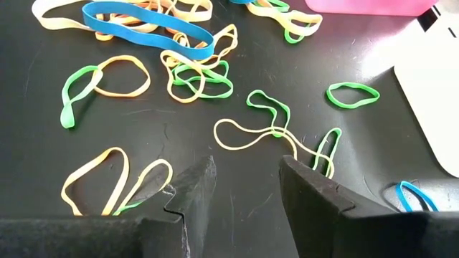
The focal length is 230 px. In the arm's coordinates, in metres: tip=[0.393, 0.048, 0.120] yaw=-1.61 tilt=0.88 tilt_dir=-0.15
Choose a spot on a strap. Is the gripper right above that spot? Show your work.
Strap: pixel (67, 118)
Where the gripper would land: (221, 211)
Offset right in the image: about -0.153 m
Offset up in the image: about 0.078 m
Image right, in the arm's axes = (cos(yaw), sin(yaw)) = (cos(-1.61), sin(-1.61)) = (-0.039, -0.999)
Image up, in the arm's axes = (-sin(yaw), cos(yaw)) = (0.999, -0.039)
Move = offset right * image right + offset up * image up = -0.153 * (-0.039, -0.999) + 0.078 * (0.999, -0.039) = (0.084, 0.150) m
New position = tip + move = (0.393, 0.048) + (0.084, 0.150) = (0.477, 0.198) m
Length of the move = sqrt(0.084^2 + 0.150^2) = 0.172 m
Lined up (within 0.02 m)? 0.172 >= 0.02, so no
